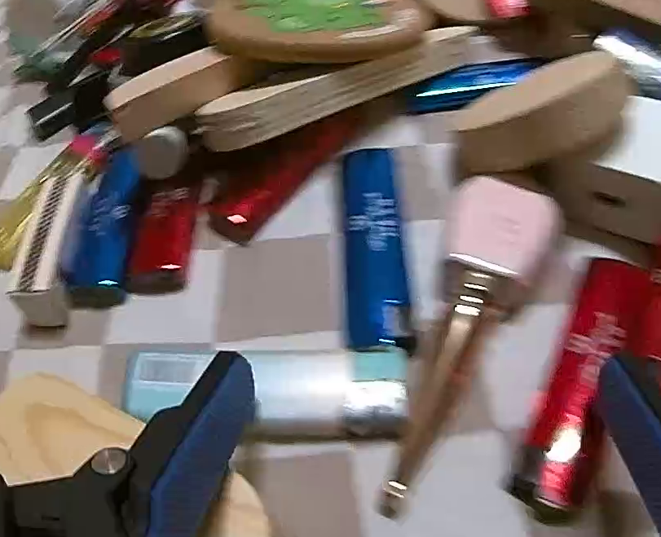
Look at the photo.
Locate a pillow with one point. Not visible.
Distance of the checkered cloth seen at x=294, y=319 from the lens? 15.3 cm.
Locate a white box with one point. x=653, y=156
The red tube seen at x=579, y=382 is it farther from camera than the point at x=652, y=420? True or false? True.
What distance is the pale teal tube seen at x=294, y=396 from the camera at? 12.9 cm.
